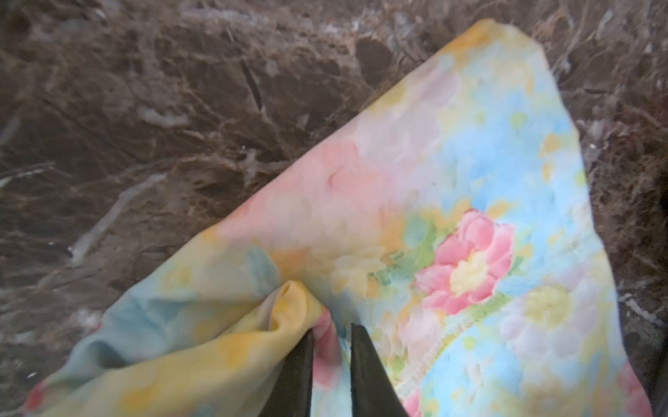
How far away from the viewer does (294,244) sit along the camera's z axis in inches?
3.49

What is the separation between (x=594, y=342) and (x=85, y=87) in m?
0.247

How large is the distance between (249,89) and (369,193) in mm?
57

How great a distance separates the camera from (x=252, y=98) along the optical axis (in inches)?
3.41

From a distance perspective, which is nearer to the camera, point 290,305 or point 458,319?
point 290,305

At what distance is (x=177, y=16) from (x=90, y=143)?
0.160ft

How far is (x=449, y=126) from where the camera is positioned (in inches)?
3.57

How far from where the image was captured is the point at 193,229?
3.45 inches

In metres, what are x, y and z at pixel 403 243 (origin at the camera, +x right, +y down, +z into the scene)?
(0.029, 0.013, 0.093)

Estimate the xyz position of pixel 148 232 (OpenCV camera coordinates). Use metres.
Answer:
(-0.066, 0.009, 0.084)

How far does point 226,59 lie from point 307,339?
9.8 cm

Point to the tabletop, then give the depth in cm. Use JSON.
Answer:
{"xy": [145, 108], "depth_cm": 7.9}

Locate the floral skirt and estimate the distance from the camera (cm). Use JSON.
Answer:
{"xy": [452, 216], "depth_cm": 9.4}

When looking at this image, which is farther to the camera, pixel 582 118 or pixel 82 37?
pixel 582 118

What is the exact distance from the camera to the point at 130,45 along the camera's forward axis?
7.6 centimetres

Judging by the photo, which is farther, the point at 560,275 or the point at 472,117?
the point at 560,275

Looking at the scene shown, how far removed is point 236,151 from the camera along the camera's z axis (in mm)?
88

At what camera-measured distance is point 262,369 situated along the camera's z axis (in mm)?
77

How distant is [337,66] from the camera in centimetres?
9.2
